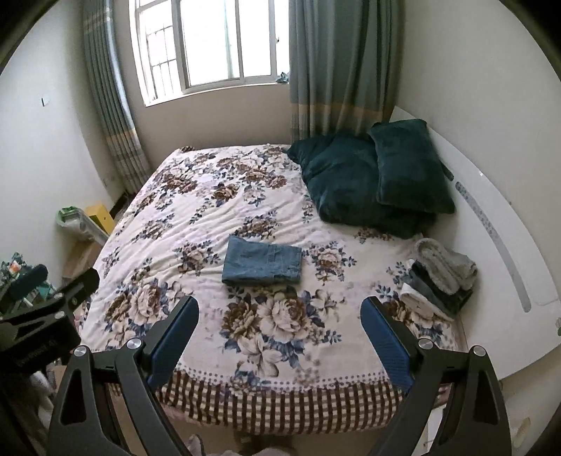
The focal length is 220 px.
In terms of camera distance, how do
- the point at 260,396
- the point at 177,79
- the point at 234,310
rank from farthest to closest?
the point at 177,79 → the point at 234,310 → the point at 260,396

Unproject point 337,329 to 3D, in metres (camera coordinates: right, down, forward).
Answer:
(0.204, 0.322, 0.690)

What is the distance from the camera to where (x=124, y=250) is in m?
0.940

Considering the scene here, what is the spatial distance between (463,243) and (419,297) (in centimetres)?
36.4

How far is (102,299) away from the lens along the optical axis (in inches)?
29.31

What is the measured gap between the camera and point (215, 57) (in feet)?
4.462

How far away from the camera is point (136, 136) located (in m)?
1.667

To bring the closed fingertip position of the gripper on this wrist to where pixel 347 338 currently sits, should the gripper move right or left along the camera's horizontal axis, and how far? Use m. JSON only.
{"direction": "right", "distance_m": 0.237}

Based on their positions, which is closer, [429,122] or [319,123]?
[429,122]

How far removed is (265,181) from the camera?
128.9 cm

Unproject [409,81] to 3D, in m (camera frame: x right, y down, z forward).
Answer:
(0.976, -1.167, 1.083)

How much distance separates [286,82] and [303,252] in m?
1.443

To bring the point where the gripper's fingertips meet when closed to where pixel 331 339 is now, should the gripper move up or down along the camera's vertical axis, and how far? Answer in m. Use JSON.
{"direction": "down", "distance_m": 0.312}

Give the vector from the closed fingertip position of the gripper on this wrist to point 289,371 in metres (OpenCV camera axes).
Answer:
(0.033, 0.394, 0.469)

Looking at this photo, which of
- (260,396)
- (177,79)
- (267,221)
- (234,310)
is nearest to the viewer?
(260,396)

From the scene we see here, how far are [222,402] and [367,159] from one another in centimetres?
122.6

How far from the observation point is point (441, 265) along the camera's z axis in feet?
2.177

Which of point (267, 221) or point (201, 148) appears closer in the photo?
point (267, 221)

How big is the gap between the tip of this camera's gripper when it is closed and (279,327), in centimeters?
64.1

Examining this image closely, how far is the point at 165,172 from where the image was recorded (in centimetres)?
146.9

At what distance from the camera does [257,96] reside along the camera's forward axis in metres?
1.544

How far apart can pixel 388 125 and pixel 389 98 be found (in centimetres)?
57.0

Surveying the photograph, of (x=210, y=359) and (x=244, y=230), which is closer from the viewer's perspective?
(x=210, y=359)

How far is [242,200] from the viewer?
117.5cm

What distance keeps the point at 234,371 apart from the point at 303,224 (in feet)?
2.366

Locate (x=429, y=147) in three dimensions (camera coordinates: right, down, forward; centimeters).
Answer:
(81.3, -48.8, 88.7)

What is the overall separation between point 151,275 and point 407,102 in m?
1.972
